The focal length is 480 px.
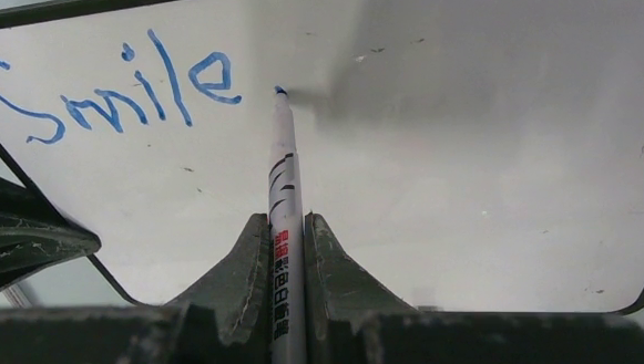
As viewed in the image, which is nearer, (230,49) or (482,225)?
(230,49)

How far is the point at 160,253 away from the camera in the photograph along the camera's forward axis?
266 millimetres

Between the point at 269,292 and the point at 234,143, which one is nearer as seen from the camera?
the point at 269,292

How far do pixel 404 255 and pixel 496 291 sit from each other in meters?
0.055

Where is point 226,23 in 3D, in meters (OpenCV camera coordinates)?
(-0.034, -0.057, 0.167)

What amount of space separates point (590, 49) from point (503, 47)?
0.085 feet

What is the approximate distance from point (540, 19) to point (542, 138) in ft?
0.161

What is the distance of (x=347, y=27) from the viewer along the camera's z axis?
0.161 metres

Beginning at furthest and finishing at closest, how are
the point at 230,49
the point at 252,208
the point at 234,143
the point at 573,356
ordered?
the point at 252,208
the point at 234,143
the point at 230,49
the point at 573,356

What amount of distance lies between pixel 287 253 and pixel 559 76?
0.116m

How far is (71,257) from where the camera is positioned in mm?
263

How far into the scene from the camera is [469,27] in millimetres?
155

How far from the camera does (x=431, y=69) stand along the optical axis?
6.63 inches

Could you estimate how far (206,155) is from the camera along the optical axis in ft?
0.700

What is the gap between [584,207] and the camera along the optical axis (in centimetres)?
20.4

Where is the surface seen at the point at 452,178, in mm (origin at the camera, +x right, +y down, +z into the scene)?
(55, -2, 205)

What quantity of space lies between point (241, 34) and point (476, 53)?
8.2 cm

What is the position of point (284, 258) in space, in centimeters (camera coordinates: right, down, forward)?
(-0.8, 1.6, 10.3)

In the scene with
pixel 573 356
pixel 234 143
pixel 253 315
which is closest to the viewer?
pixel 573 356

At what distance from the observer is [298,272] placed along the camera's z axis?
0.098 meters

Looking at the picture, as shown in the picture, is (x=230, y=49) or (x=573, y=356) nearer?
(x=573, y=356)

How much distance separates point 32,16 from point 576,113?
199 millimetres

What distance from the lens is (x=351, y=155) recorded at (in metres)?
0.204
